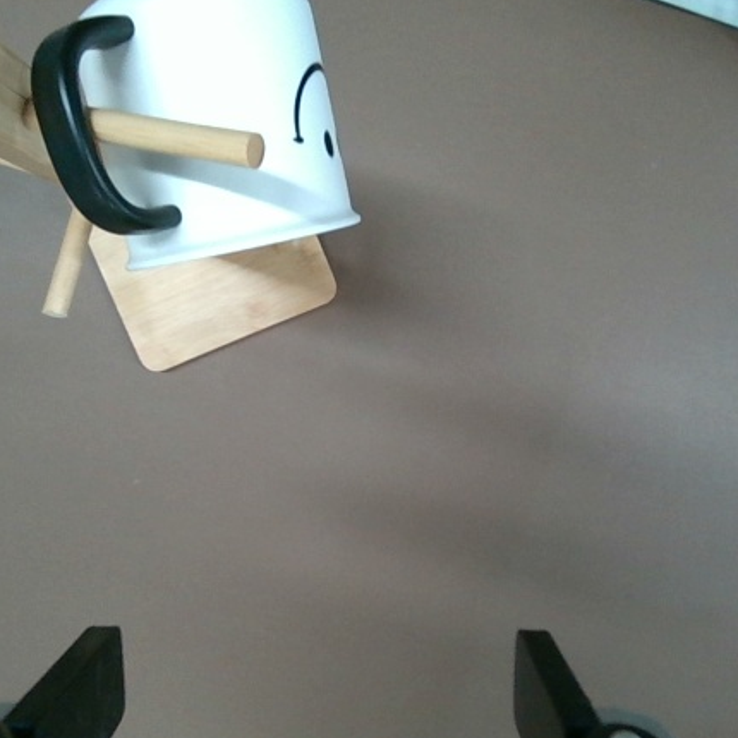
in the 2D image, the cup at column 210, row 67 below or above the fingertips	above
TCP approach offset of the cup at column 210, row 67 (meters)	0.057
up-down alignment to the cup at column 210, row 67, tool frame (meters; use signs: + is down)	-0.166
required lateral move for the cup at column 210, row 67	left
